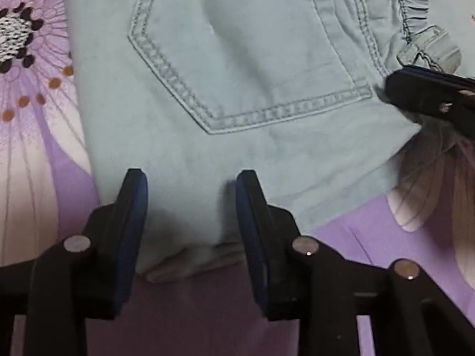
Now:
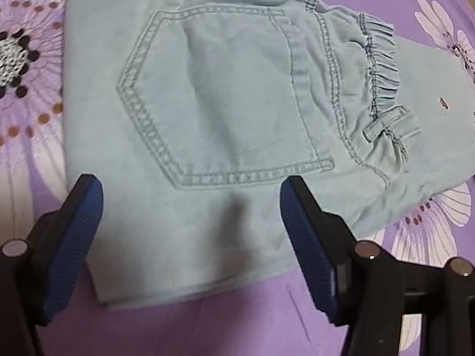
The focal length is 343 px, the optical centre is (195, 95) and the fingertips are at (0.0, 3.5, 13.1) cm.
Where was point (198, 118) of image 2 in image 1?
[221, 56]
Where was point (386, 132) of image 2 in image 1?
[421, 55]
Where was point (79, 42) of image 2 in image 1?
[80, 0]
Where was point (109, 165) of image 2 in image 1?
[132, 123]
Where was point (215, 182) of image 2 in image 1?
[251, 121]
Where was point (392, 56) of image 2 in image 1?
out of view
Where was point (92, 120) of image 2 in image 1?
[106, 77]
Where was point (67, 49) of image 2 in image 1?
[70, 11]
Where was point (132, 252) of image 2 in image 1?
[168, 212]
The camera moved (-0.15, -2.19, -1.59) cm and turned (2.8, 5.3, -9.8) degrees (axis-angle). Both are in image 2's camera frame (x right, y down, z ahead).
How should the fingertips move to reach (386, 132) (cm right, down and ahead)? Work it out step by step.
Match in image 1: (421, 55)
Lens distortion: too large to triangulate
Estimated depth ≈ 20.5 cm
Right of the camera ≈ 12.9 cm
Down from the camera ≈ 2.5 cm
From the fingertips = (right, down, depth) - fingertips = (12.9, 2.5, 20.5) - (0.0, 3.5, 13.1) = (12.9, -1.0, 7.4) cm
Would closing now pinch that exact spot? no
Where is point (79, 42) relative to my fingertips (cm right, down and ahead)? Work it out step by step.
Match in image 1: (80, 0)
Lens distortion: too large to triangulate
Estimated depth ≈ 17.0 cm
Right of the camera ≈ -6.1 cm
Down from the camera ≈ -2.8 cm
From the fingertips = (right, down, depth) - fingertips = (-6.1, -2.8, 17.0) - (0.0, 3.5, 13.1) = (-6.1, -6.3, 3.9) cm
Would closing now pinch that exact spot? no
